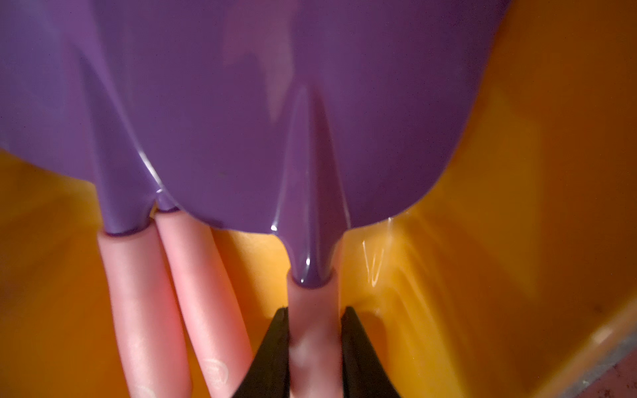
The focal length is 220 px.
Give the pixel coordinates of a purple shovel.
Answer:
(276, 120)

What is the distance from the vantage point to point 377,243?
113 mm

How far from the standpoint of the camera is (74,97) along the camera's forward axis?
0.204 ft

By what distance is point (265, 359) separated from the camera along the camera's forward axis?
0.067 metres

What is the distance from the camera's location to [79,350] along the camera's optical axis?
0.095 meters

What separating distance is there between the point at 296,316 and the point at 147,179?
67 mm

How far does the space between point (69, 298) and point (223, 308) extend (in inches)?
2.38

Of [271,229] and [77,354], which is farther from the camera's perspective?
[77,354]

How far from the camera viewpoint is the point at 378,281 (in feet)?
0.413

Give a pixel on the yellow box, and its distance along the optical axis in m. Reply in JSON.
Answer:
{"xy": [534, 172], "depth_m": 0.049}

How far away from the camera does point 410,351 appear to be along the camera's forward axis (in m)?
0.108

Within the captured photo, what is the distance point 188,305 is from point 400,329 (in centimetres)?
10.4

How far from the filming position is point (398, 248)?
4.31 inches

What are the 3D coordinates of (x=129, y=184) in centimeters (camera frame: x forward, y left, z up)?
(7.5, 6.2, 0.3)

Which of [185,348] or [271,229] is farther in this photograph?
[185,348]

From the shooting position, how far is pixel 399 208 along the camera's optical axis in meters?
0.073

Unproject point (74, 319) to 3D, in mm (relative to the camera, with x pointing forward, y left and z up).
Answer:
(93, 100, -49)

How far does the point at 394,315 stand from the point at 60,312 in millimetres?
150

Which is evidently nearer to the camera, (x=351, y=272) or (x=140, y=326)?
(x=140, y=326)
